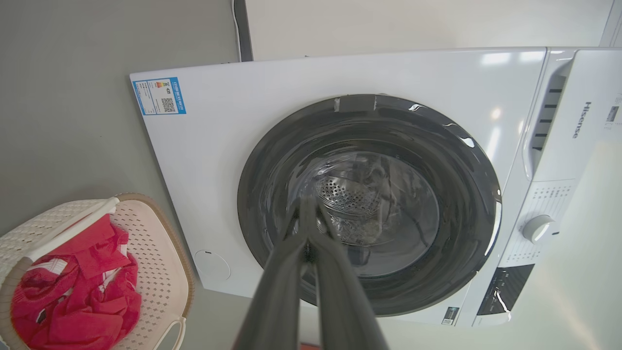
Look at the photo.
Operator: Is the point at (x=117, y=90) further away from the camera than the point at (x=70, y=326)? Format: JSON
Robot: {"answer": true}
Operator: Is the point at (x=195, y=20) further away from the camera than the point at (x=166, y=140)? Format: JSON
Robot: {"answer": true}
Operator: Is the point at (x=256, y=262) further away from the camera than the point at (x=508, y=244)? Format: JSON
Robot: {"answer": true}
Operator: If I'm looking through this camera, how far away is the point at (x=132, y=220)? [centimeters] Format: JSON
Robot: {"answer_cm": 40.3}
